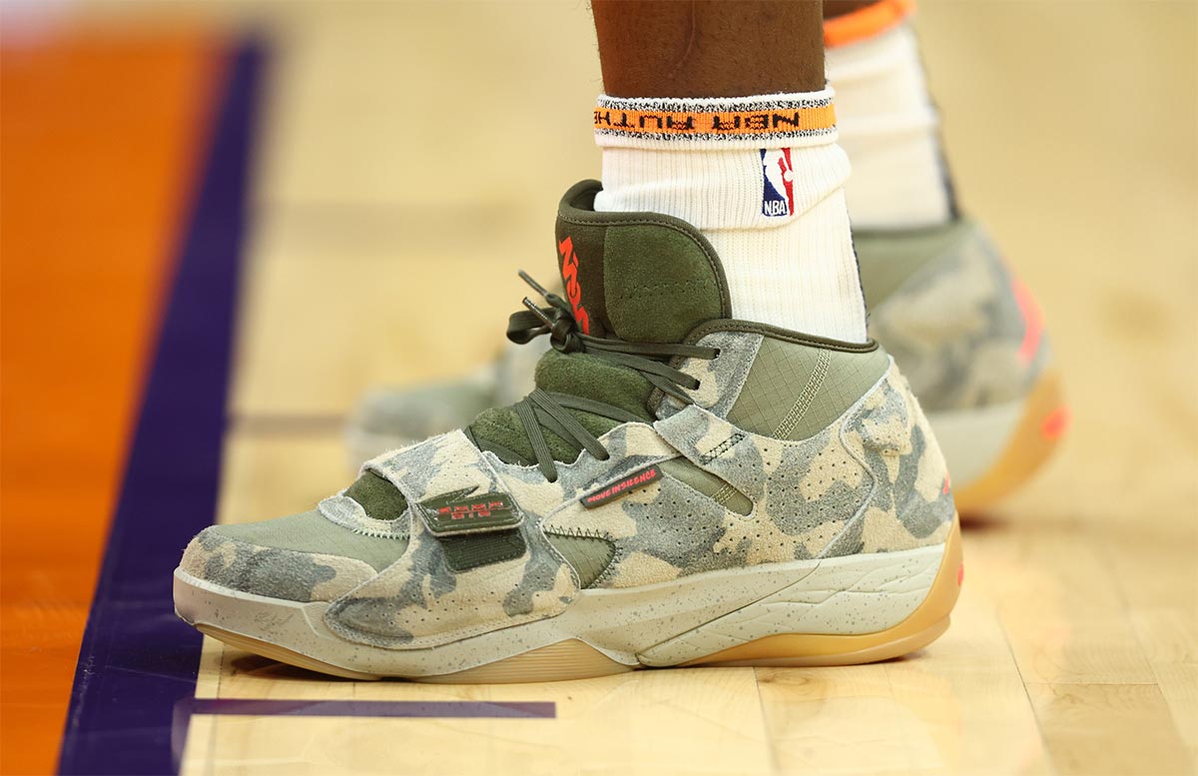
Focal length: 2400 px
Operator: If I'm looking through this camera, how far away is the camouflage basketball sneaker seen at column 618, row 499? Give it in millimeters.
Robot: About 1019 mm.
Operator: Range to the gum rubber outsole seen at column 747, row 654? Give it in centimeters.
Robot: It's 105 cm away.
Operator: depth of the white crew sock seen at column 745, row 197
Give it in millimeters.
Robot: Around 1013 mm.
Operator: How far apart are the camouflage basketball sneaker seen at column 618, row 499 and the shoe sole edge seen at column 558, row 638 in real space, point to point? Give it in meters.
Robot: It's about 0.07 m.
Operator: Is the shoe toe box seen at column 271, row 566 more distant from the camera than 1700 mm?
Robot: no
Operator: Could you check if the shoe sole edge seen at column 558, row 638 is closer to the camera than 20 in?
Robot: no
